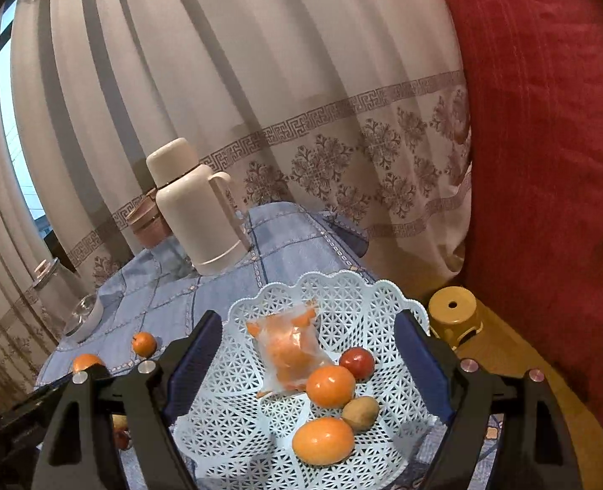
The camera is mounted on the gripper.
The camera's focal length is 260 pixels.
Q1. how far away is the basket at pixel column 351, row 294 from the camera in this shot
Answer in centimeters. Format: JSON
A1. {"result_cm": 24.0}

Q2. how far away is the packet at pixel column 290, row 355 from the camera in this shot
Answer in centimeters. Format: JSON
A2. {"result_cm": 20.2}

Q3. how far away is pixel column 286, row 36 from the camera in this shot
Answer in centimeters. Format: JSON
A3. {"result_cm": 49.9}

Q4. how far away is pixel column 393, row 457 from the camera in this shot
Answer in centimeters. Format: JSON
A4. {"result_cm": 10.6}

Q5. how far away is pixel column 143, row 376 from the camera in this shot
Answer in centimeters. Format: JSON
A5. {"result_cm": 6.4}

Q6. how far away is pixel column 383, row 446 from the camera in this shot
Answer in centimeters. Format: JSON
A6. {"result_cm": 12.7}

